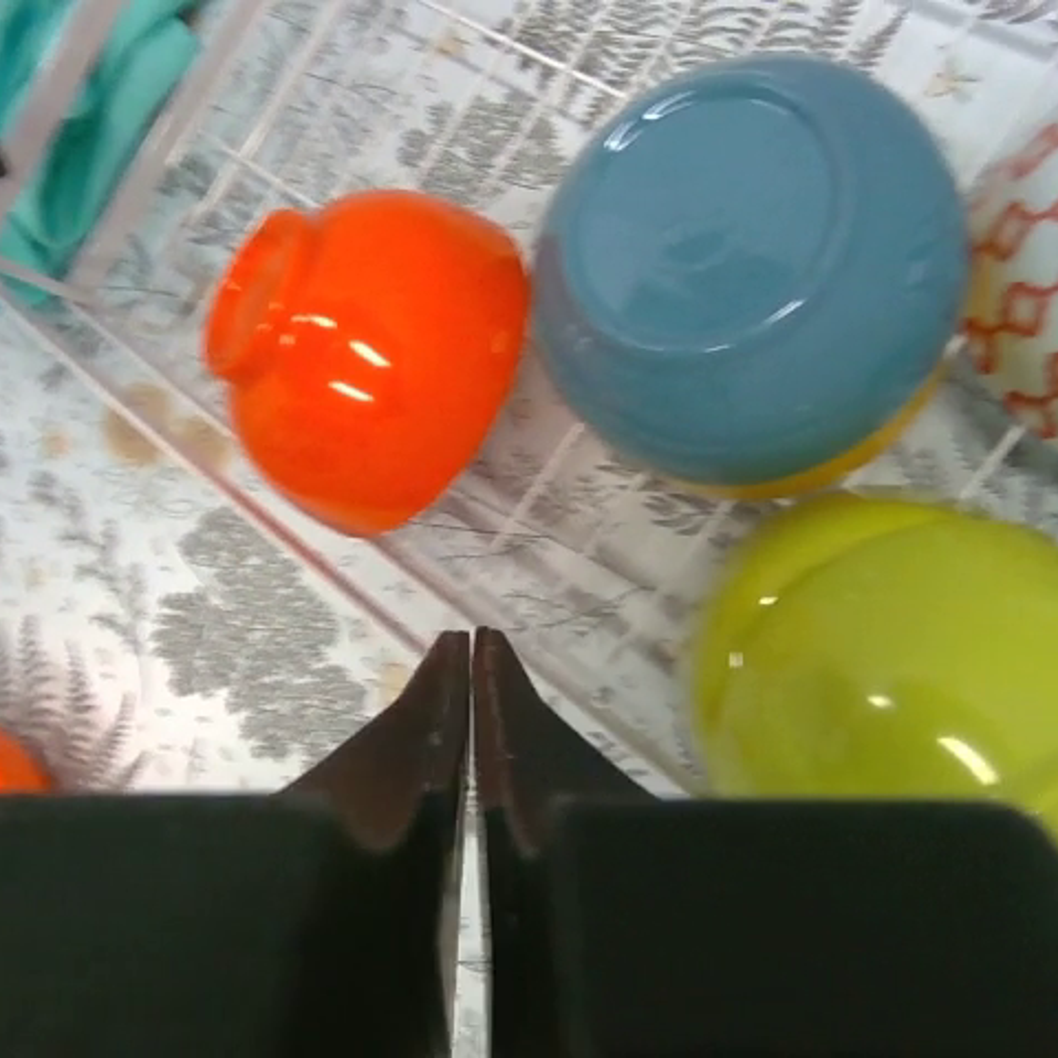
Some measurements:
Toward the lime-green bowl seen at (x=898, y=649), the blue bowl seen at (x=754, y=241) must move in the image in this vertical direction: down.
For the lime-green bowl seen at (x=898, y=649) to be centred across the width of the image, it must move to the left.
